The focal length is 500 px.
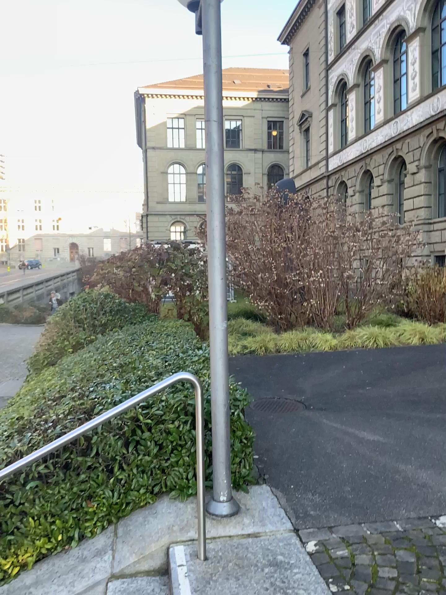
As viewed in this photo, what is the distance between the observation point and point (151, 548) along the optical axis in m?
2.76

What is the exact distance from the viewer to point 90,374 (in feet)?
15.2

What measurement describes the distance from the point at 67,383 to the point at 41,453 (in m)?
2.27

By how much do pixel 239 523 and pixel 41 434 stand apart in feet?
5.42

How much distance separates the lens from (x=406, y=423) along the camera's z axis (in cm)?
467

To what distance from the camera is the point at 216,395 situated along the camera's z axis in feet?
9.91

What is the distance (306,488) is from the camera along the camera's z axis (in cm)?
335

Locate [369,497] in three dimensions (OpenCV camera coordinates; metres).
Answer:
(0.94, 1.31, 3.16)

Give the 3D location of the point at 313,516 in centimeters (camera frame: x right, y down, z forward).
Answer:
(54, 134, 296)

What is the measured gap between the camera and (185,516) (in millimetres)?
2982

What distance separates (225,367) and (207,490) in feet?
2.85

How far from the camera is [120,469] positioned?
11.3 feet

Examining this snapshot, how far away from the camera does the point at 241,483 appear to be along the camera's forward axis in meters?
3.34

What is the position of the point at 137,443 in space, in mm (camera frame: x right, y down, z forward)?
(-594, 1068, 3479)

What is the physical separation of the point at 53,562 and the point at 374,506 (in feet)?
6.58

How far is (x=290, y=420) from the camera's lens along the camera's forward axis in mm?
4906
